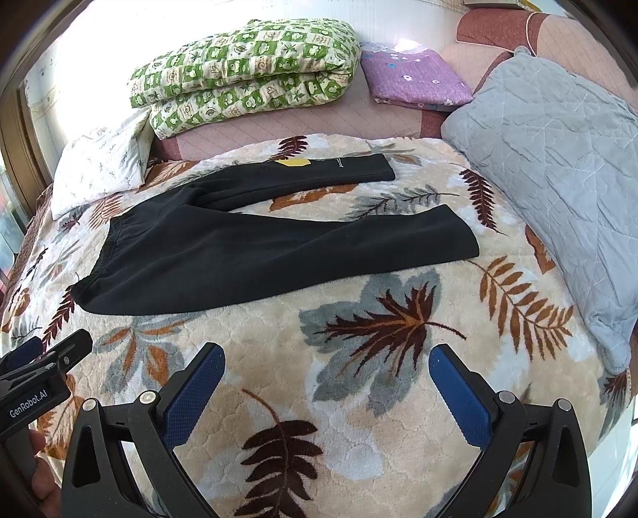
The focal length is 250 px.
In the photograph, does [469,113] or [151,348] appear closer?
[151,348]

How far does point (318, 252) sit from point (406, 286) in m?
0.096

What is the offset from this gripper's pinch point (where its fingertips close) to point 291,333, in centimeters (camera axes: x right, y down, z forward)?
(-3.1, 1.6, 8.2)

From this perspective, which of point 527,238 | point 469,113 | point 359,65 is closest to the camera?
point 527,238

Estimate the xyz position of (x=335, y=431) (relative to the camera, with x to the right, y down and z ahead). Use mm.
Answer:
(8, 114, 152)

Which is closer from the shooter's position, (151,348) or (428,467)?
(428,467)

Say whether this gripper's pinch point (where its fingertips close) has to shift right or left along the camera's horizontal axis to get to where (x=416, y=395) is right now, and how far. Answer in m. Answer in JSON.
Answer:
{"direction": "right", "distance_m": 0.070}

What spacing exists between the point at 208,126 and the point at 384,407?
62.7 centimetres

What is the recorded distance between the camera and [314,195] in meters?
0.350

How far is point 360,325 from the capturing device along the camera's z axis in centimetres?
21.3

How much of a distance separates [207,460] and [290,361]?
4.42 inches

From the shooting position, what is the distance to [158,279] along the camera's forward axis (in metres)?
0.241

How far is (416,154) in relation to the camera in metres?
0.456

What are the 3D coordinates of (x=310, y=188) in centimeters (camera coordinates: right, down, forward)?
(-2.3, -13.1, 36.0)

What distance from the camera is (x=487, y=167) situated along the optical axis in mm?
371

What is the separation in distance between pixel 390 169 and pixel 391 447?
38.7 centimetres

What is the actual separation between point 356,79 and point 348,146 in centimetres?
19.2

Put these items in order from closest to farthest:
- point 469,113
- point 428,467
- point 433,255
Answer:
point 428,467 → point 433,255 → point 469,113

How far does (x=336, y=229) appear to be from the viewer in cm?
27.0

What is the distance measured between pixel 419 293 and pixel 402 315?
34mm

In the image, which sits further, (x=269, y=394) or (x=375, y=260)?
(x=375, y=260)

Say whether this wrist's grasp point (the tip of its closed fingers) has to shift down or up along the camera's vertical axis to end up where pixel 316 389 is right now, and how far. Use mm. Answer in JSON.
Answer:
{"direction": "down", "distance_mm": 53}

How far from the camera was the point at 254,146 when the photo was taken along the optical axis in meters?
0.490

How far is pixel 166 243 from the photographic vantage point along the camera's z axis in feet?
0.900

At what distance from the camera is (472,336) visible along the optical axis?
193 millimetres

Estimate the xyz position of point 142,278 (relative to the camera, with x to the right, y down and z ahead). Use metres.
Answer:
(-0.224, 0.006, 0.241)

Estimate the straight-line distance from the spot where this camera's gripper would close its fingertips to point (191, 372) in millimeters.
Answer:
72
